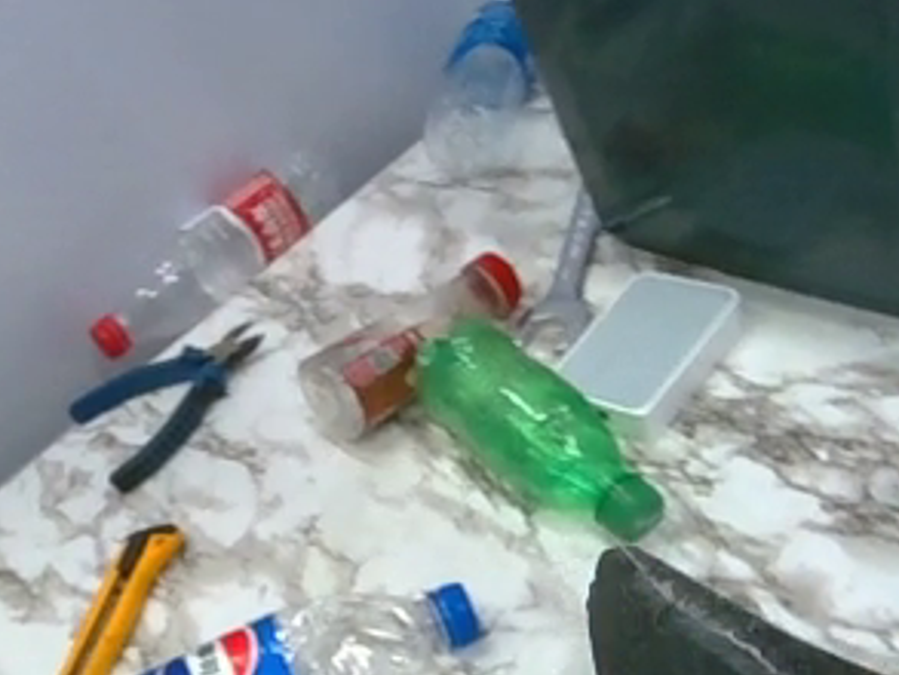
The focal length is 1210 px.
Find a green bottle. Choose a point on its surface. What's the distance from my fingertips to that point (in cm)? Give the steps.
Where the fingertips would meet: pixel (232, 578), depth ≈ 14.9 cm
Green bottle: pixel (526, 424), depth ≈ 62.0 cm
Ahead = object depth − fingertip depth = 62.0 − 14.9 = 47.1 cm
Right of the fingertips ≈ 13.3 cm
Down from the fingertips ≈ -1.7 cm
Straight-line distance = √(ahead² + right² + down²) = √(47.1² + 13.3² + (-1.7)²) = 49.0 cm
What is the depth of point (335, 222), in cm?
93.4
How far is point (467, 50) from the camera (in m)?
0.925
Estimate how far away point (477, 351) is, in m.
0.657
